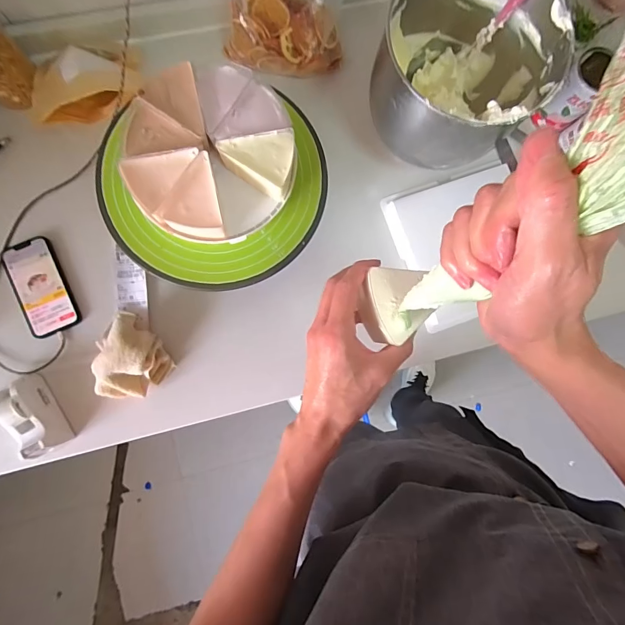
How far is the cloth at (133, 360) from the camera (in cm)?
55.5
